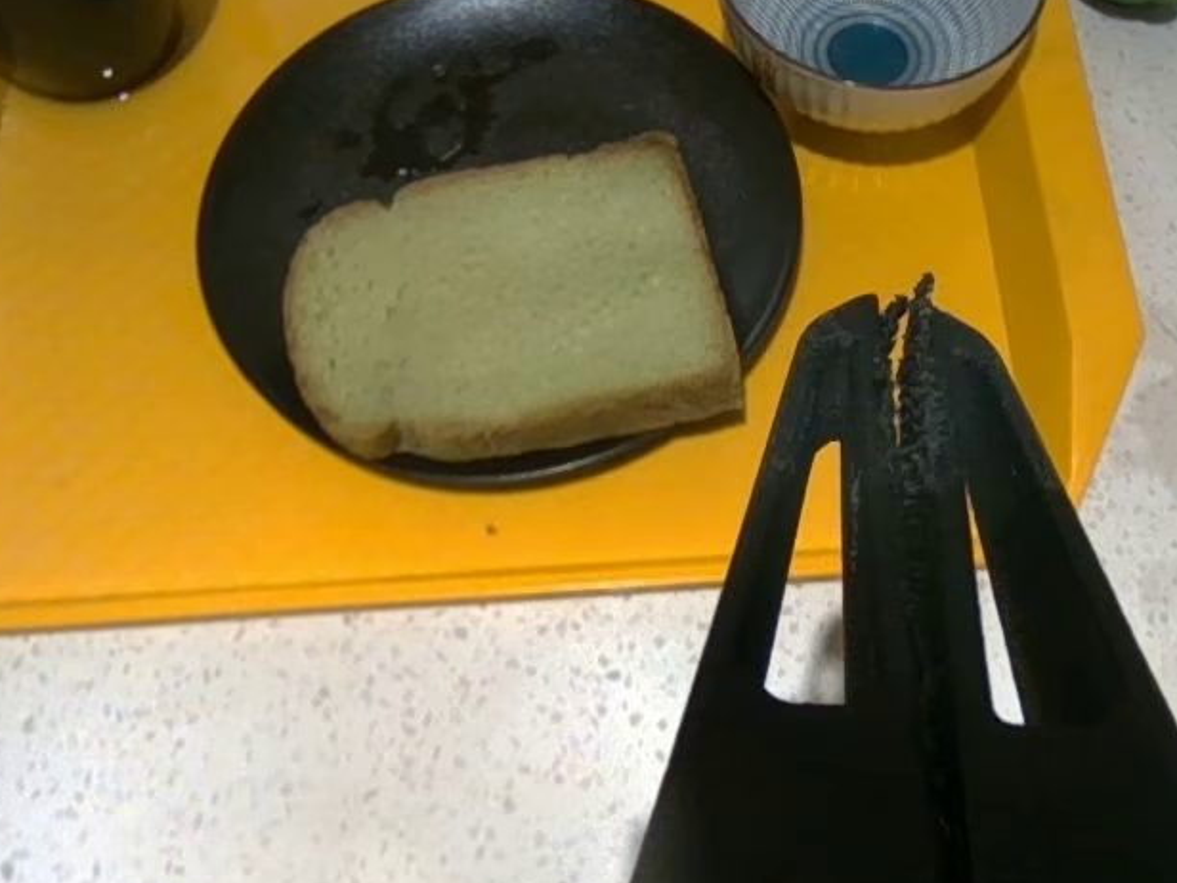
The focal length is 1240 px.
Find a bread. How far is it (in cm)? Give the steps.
Location: (507, 327)
Opposite edges: (289, 352), (712, 269)
Size in pixels = sqrt((712 - 289)^2 + (352 - 269)^2) = 431 px
Real size ≈ 13.2 cm
Distance from the camera = focal length * real size / size in pixels = 1240 * 13.2 / 431 = 38.0 cm
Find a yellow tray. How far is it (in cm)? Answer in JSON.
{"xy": [48, 474], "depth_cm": 38.6}
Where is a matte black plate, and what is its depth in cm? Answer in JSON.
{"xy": [499, 69], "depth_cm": 44.6}
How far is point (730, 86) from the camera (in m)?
0.44
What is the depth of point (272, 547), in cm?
37.8
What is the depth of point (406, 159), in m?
0.43
